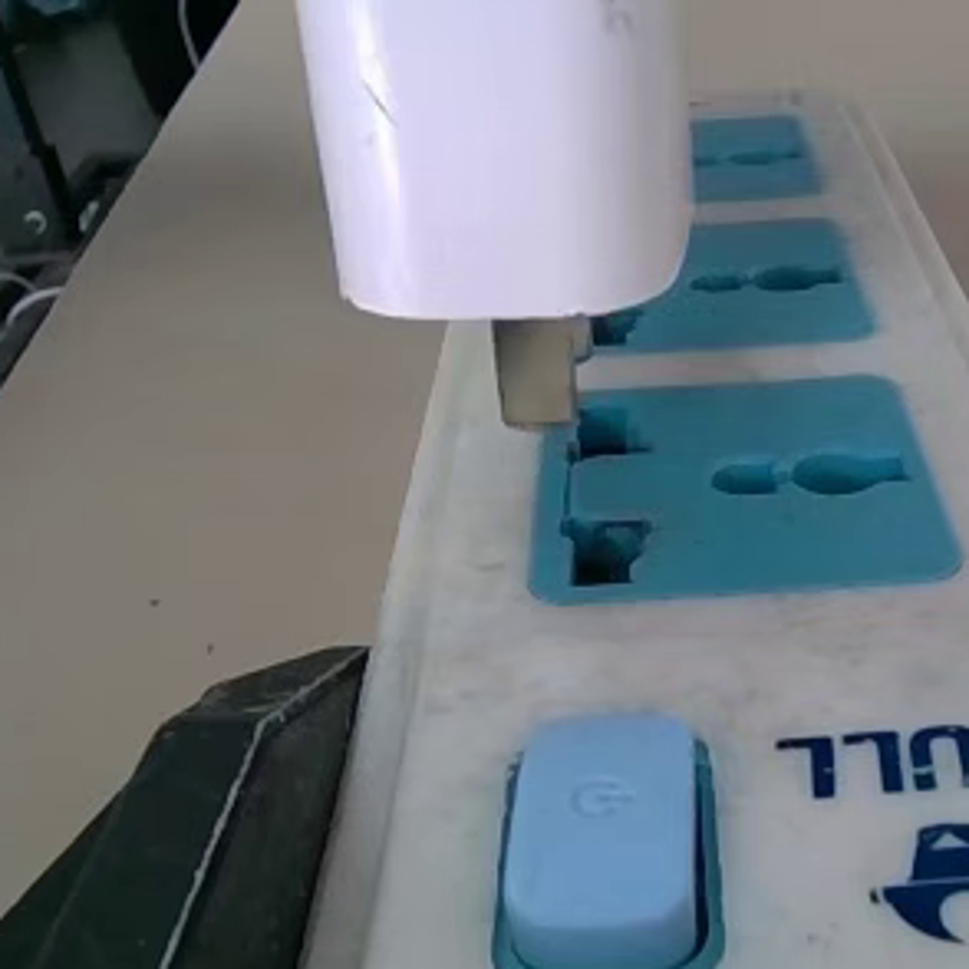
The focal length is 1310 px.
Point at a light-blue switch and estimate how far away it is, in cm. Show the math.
Pixel: (601, 861)
Endpoints: (505, 847), (697, 847)
Apparent size = 697 - 505 = 192 px
Real size ≈ 1.1 cm
Depth = focal length * real size / apparent size = 1310 * 1.1 / 192 = 7.5 cm
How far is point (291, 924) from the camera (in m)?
0.074
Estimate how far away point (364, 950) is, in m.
0.073
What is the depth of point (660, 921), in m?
0.070
